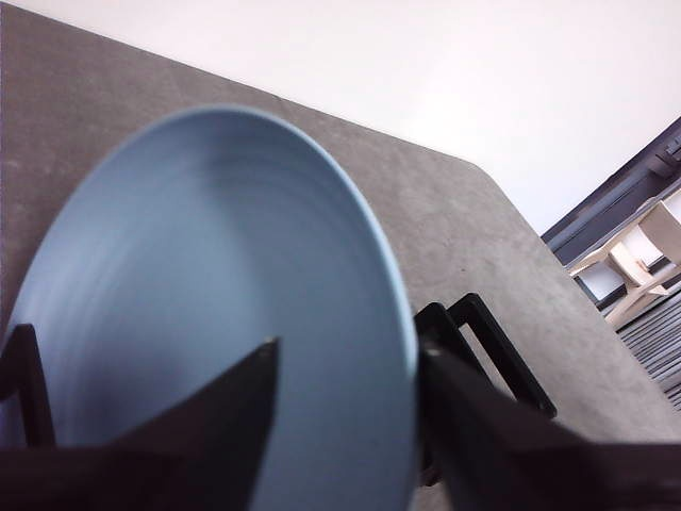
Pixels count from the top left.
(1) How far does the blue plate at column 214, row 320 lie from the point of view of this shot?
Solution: 20.1 cm.
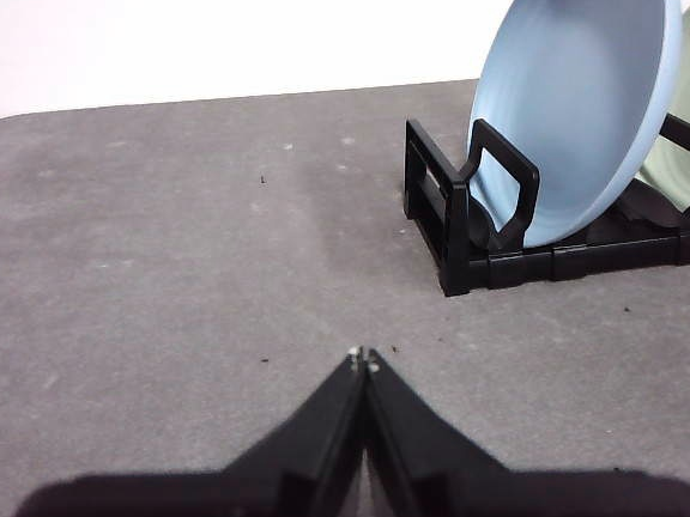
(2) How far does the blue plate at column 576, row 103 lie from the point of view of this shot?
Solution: 35.5 cm.
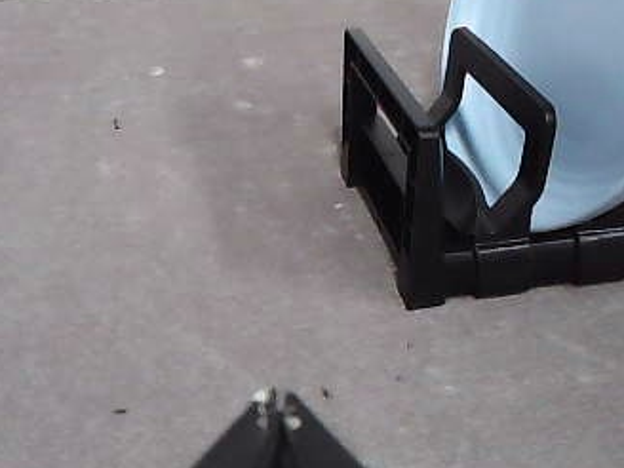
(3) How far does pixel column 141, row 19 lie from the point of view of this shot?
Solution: 64.9 cm.
